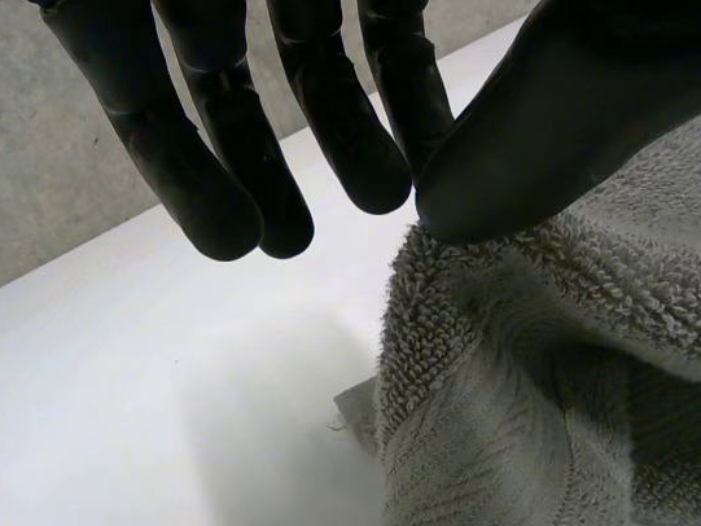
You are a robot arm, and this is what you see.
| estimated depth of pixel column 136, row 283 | 456 millimetres |
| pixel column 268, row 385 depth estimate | 266 millimetres |
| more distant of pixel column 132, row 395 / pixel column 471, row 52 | Pixel column 471, row 52 |
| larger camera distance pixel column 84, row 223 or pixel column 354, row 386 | Pixel column 84, row 223 |
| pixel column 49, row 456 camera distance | 286 millimetres |
